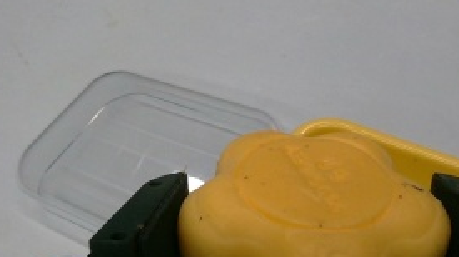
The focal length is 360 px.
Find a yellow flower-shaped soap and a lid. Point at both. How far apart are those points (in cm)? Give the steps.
Yellow flower-shaped soap: pixel (314, 234), depth ≈ 6.9 cm
Lid: pixel (141, 129), depth ≈ 22.5 cm
Difference in the image plane ≈ 10.1 cm
Depth difference = 22.5 - 6.9 = 15.6 cm
Distance = sqrt(difference in the image plane^2 + depth difference^2) = sqrt(10.1^2 + 15.6^2) = 18.6 cm
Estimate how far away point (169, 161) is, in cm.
21.0
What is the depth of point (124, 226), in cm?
7.0
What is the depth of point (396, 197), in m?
0.08
